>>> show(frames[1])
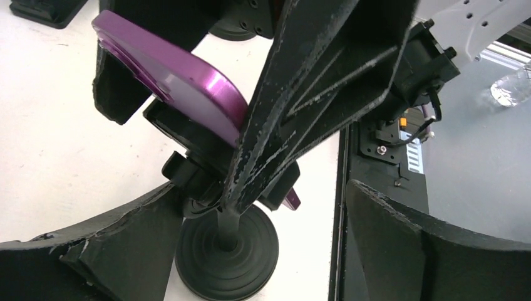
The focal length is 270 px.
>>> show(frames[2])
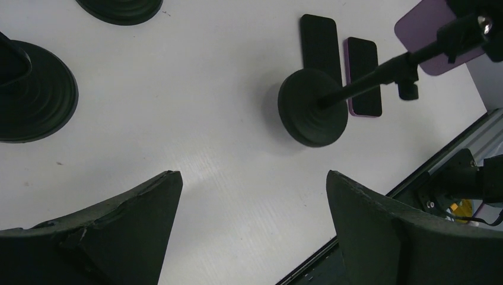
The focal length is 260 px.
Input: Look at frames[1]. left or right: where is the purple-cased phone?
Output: Left
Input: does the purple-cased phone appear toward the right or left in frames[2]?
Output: Right
